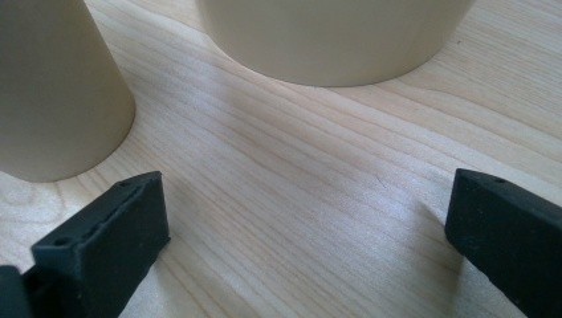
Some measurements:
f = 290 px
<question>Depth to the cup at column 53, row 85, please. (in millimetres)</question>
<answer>About 80 mm</answer>
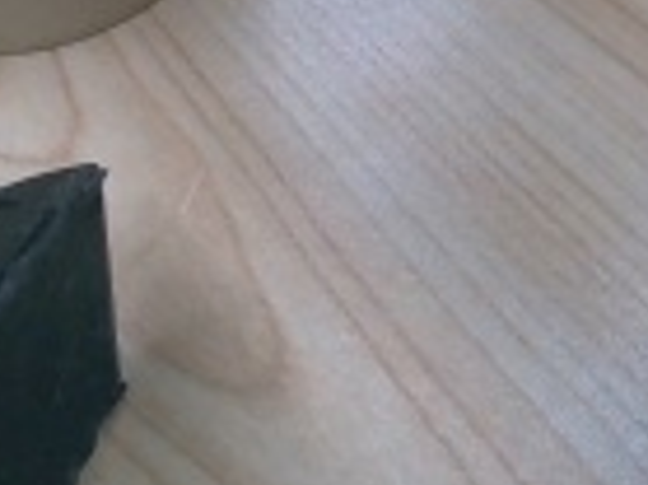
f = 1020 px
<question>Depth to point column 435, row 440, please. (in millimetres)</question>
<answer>About 101 mm</answer>
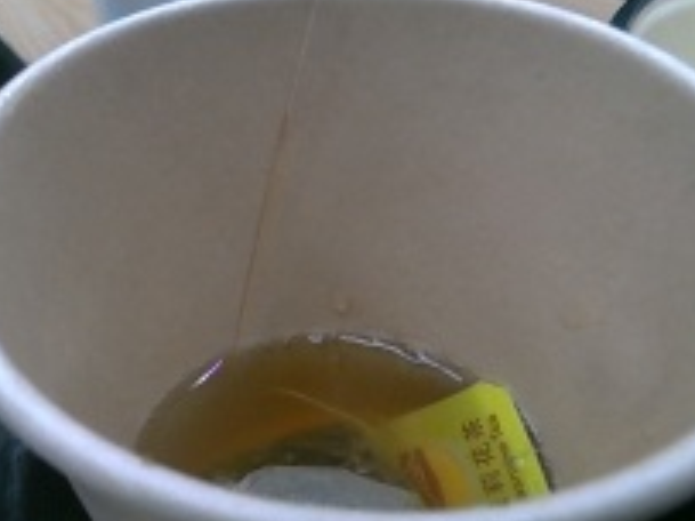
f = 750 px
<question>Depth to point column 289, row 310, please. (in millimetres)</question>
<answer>About 121 mm</answer>
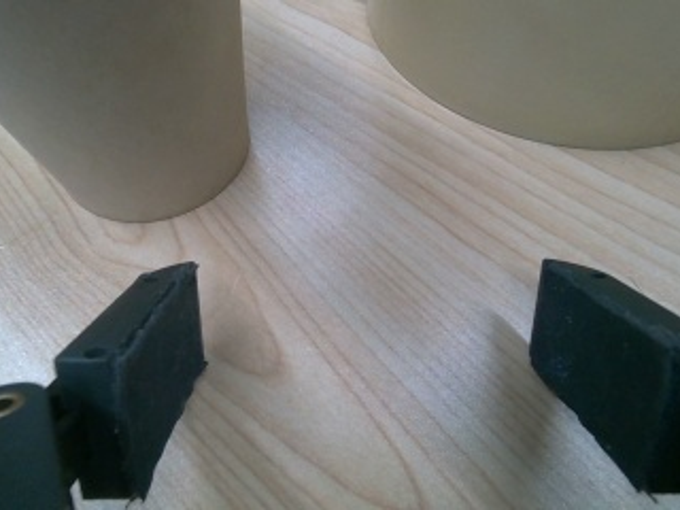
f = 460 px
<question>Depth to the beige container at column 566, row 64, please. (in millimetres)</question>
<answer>About 115 mm</answer>
